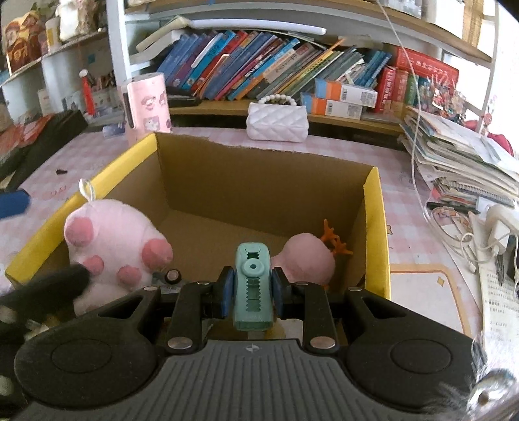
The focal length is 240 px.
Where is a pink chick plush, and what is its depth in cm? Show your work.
Position in the image: (305, 259)
Opposite edges: (284, 245), (330, 280)
Size in the image = √((330 − 284)² + (280 − 245)²) = 58 px
Physical size ≈ 5.1 cm
Depth = focal length × physical size ÷ size in the image = 240 × 5.1 ÷ 58 = 21.1 cm
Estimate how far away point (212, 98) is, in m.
0.577
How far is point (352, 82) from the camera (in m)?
0.488
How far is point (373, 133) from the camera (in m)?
0.518
